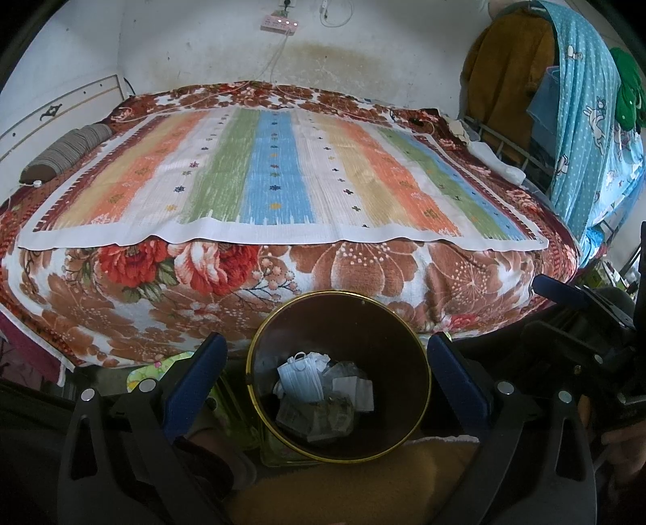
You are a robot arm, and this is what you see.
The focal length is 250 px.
From the camera's point of view, is the point at (279, 446) or the point at (273, 257) farther away?
the point at (279, 446)
How far apart are the point at (196, 126) and the point at (273, 257) in real space, point to point (m)?
about 0.682 metres
What's the distance from my viewpoint to the point at (362, 173) (m)?
about 0.569 metres
Depth to the point at (161, 175), please. Report lengths in m.
about 0.419 metres
I want to know how far the point at (344, 303) is from the point at (161, 175). Report lengths in m.
about 0.461 metres
Answer this for the image: the point at (196, 126) closer to the camera than the point at (299, 66)?
yes
From this vantage point, how far off is the point at (344, 303) (m)?
about 0.384 metres
